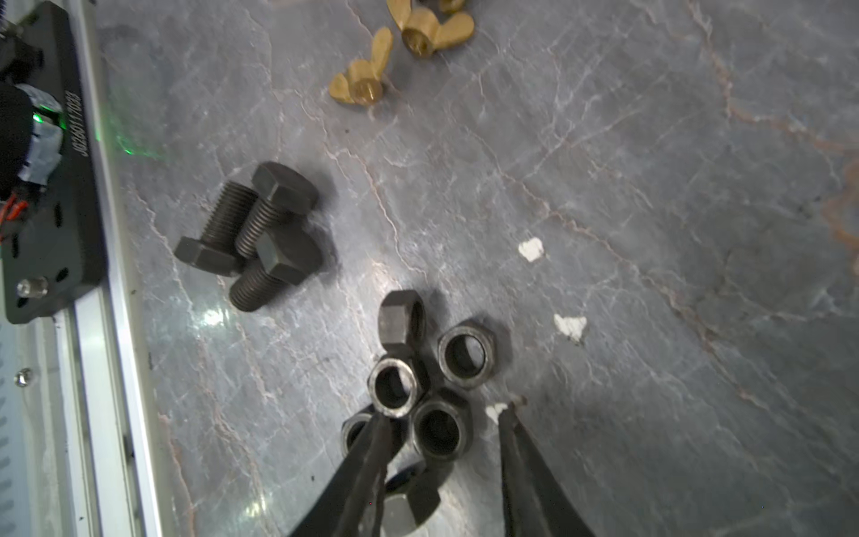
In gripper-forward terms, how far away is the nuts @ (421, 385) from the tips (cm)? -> 1.9 centimeters
